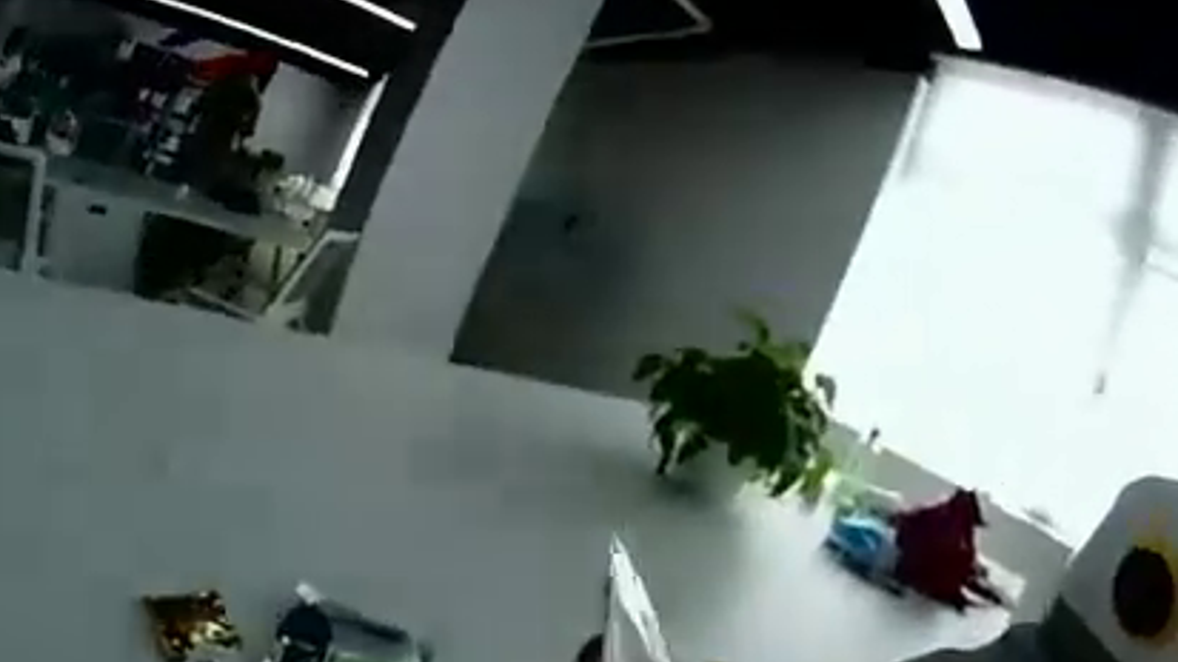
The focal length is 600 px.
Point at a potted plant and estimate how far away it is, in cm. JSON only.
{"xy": [745, 406], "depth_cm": 103.9}
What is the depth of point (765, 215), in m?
2.866
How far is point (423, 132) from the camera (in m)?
2.564
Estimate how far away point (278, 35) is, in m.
4.342
